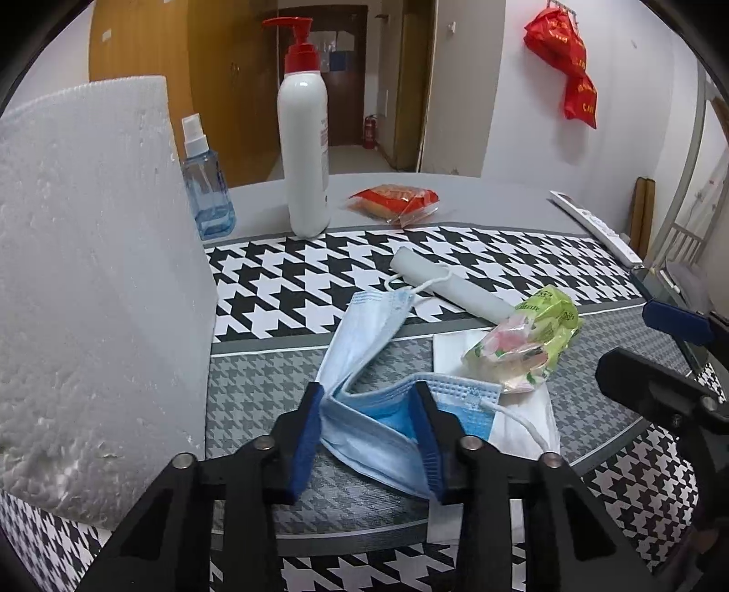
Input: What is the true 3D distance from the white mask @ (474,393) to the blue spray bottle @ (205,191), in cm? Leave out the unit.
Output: 28.0
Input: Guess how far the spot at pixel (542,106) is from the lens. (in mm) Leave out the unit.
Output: 815
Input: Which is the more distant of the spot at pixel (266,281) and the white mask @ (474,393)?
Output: spot at pixel (266,281)
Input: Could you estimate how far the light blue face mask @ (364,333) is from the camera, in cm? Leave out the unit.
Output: 16.2
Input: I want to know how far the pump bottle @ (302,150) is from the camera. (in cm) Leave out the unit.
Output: 18.4
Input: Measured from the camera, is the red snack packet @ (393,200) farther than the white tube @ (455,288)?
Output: yes
